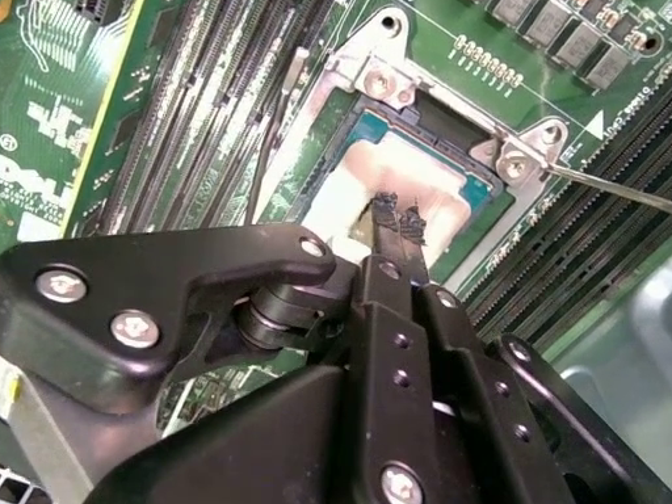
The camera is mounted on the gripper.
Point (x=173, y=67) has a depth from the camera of 0.144 m.
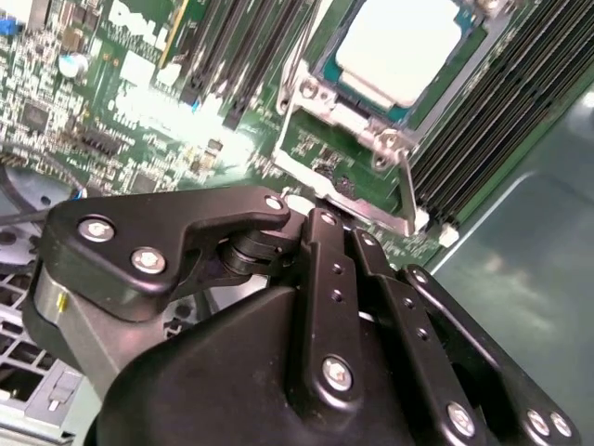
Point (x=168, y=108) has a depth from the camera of 0.176 m.
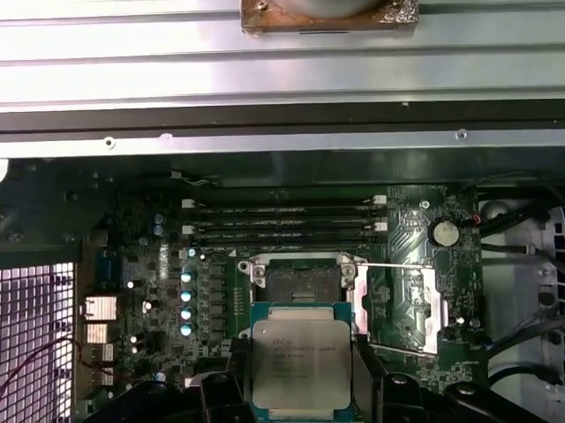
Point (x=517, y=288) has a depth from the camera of 0.289 m.
